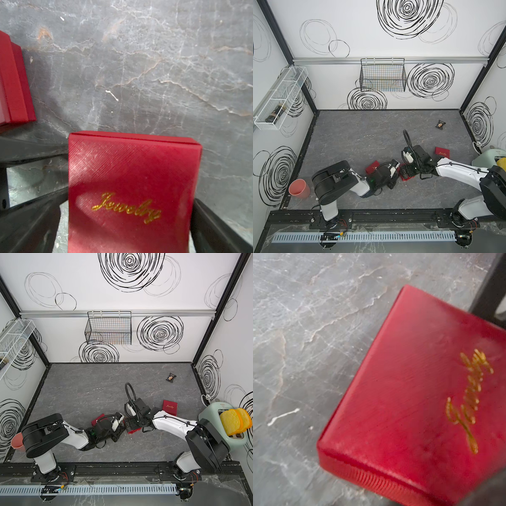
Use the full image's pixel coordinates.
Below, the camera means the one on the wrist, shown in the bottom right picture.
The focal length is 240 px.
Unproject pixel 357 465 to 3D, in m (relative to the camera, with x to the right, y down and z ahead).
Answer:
(-0.006, 0.024, 0.069)

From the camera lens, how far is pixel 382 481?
0.230ft

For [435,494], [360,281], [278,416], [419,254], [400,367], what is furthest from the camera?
[419,254]

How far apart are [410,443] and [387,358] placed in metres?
0.03

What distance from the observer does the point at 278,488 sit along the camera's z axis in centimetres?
10.3

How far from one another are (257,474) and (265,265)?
0.13 metres

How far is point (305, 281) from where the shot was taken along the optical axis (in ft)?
0.54

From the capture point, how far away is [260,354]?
134 millimetres

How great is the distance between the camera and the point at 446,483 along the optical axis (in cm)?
7.0

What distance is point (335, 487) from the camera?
0.10m

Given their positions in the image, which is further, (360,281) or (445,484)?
(360,281)

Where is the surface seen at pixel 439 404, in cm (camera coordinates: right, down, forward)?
(2.1, 0.9, 8.3)

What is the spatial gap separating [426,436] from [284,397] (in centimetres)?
7.9

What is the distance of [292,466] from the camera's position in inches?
4.22

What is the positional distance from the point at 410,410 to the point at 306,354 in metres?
0.08

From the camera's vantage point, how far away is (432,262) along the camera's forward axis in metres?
0.20

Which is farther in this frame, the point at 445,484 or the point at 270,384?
the point at 270,384

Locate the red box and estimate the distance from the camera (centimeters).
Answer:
(417, 411), 8.0 centimeters
